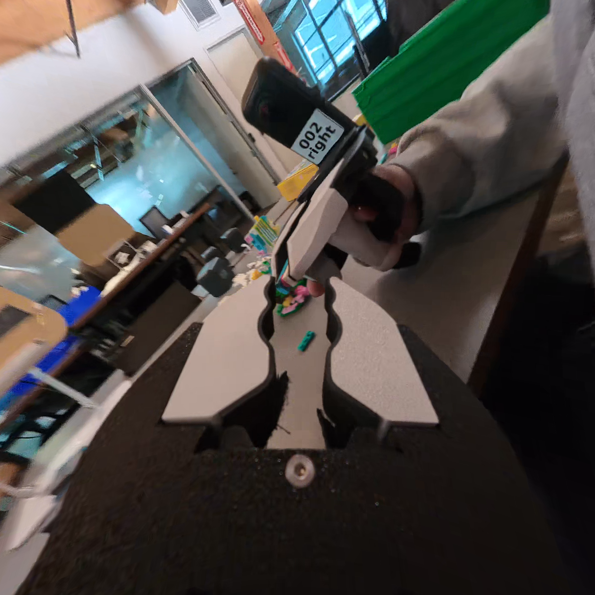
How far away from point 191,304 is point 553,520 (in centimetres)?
71.1

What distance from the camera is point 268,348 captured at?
8.2cm

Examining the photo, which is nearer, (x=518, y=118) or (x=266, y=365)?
(x=266, y=365)

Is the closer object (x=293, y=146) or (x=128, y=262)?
(x=293, y=146)

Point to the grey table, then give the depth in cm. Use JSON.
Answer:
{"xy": [451, 322], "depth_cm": 17.4}

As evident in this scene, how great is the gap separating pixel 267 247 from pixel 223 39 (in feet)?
17.881

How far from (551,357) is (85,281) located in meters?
2.520

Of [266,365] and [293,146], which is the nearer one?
[266,365]

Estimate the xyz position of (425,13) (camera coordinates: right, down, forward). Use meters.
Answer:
(0.600, -1.335, 1.174)

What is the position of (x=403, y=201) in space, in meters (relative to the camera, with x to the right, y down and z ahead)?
(0.069, -0.063, 0.163)

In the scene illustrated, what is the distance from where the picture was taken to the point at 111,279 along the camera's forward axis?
1828 millimetres

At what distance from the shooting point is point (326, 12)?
14.006 feet

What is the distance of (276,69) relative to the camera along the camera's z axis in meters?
0.178

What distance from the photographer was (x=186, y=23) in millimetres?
3599

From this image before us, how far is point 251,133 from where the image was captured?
13.976ft

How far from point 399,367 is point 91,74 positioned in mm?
4767

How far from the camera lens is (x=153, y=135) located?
3544 mm

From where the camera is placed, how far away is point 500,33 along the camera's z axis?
368 mm
